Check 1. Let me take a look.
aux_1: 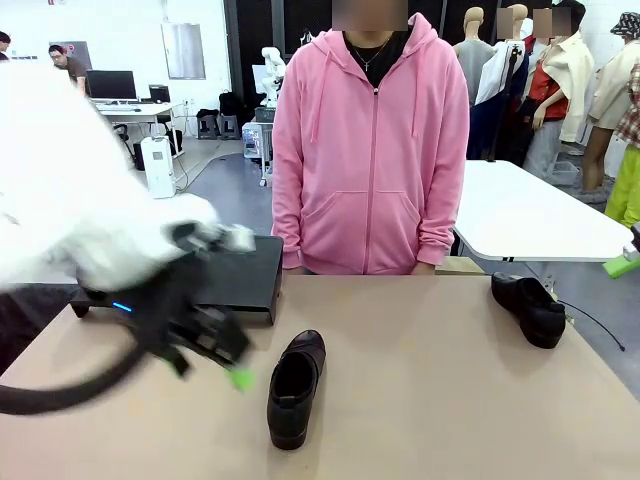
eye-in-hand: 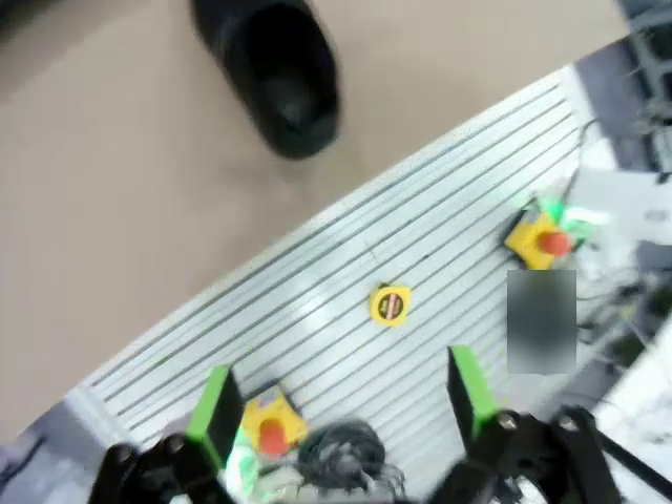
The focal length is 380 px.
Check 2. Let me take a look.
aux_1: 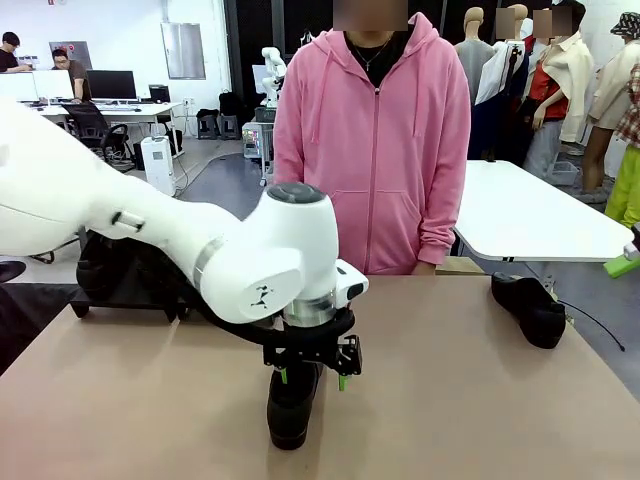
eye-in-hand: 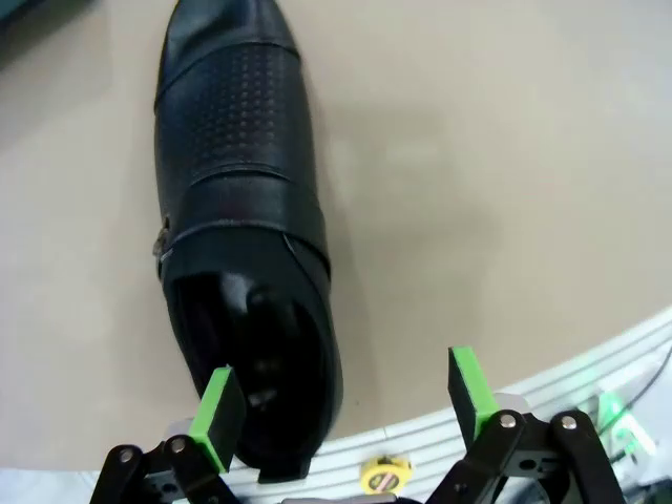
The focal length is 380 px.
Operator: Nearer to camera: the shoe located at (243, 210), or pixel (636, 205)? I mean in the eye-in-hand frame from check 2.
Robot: shoe located at (243, 210)
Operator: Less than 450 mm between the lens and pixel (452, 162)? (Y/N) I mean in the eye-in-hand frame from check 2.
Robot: Y
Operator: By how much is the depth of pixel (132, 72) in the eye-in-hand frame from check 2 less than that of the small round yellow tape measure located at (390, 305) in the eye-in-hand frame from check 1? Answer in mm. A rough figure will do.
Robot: 339
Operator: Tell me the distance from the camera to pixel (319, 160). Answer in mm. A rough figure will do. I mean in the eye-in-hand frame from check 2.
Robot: 218
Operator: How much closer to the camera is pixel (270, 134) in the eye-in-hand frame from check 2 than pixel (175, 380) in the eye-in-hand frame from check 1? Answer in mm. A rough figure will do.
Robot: 352
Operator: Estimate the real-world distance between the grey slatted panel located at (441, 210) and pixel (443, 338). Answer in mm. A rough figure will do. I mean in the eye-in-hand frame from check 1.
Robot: 208
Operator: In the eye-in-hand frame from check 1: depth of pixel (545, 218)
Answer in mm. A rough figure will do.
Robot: 542
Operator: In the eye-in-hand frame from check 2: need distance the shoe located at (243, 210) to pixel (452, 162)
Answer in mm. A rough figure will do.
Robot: 137
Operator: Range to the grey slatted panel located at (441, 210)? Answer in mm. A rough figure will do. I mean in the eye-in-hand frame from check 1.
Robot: 557
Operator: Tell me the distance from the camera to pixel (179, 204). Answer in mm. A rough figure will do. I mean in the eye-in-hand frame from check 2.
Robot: 152
